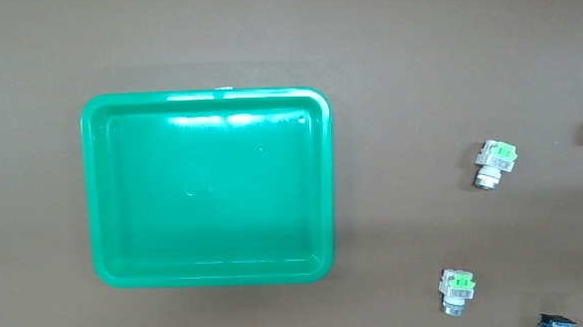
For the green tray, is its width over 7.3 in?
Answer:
yep
